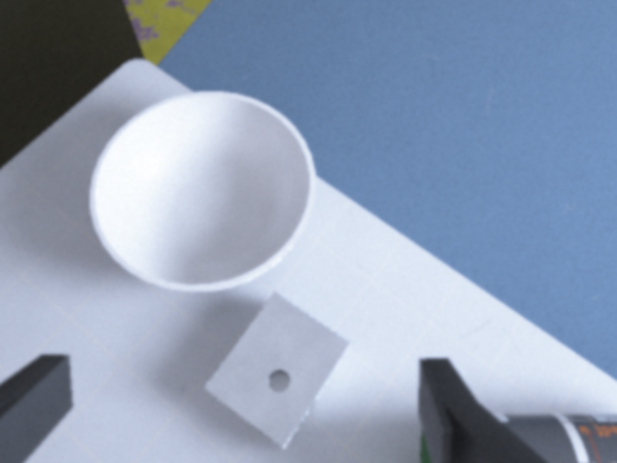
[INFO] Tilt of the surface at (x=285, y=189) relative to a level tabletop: 45 deg
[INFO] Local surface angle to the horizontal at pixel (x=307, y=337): 0 deg
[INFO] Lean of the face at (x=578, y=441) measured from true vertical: 60 deg
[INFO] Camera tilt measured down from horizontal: 67 deg
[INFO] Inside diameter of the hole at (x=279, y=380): 1 cm
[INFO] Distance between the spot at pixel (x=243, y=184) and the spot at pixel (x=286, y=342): 11 cm
